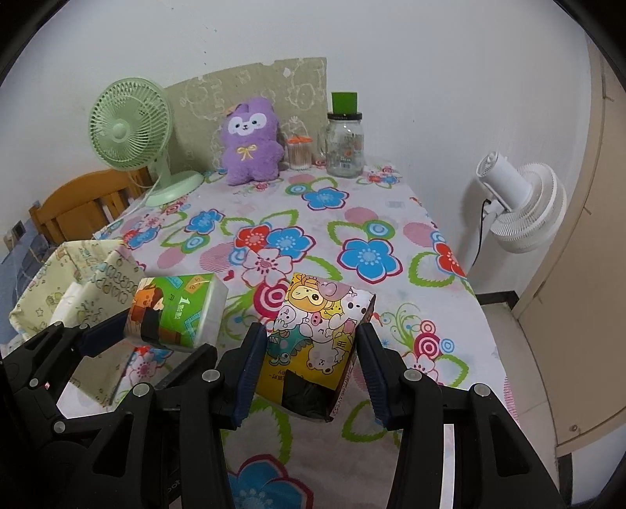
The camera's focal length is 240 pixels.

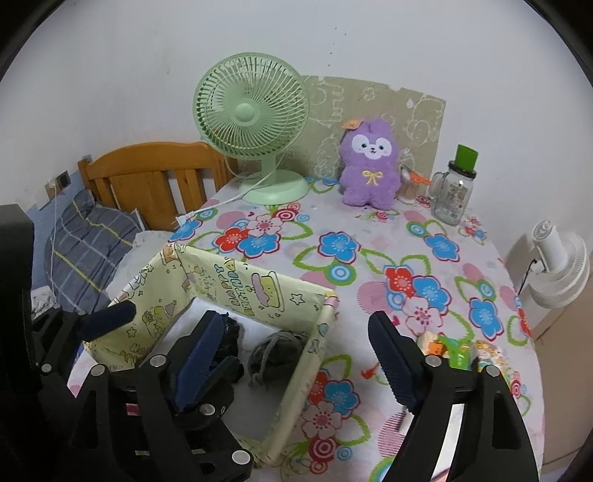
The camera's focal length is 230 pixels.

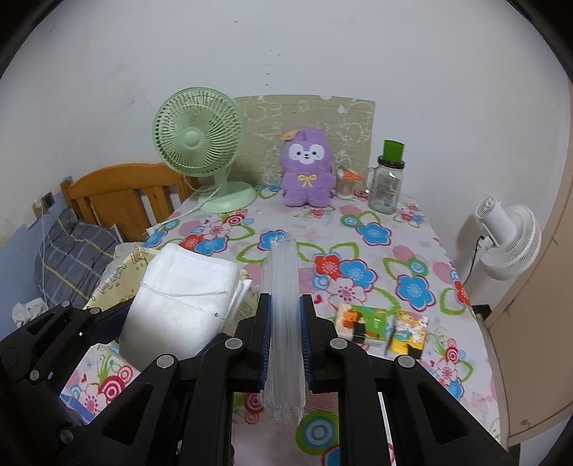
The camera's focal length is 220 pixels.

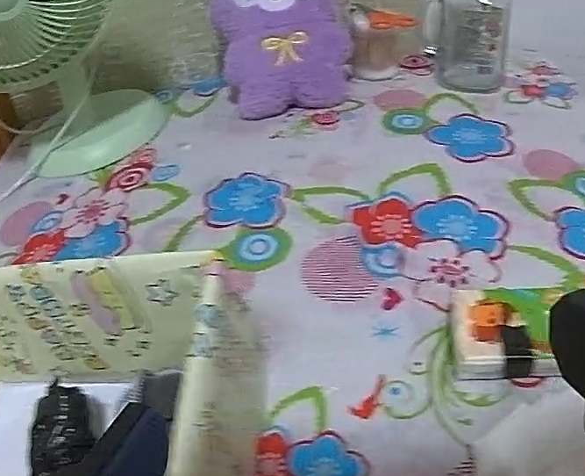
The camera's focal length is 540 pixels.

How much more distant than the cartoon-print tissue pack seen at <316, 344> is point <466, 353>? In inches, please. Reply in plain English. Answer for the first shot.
Point <466, 353> is 3.0 inches farther back.
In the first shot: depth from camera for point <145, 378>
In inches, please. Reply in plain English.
About 7.3 inches from the camera.
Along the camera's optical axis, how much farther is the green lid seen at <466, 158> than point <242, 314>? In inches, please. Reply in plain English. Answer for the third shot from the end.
I'd say 3.8 inches.
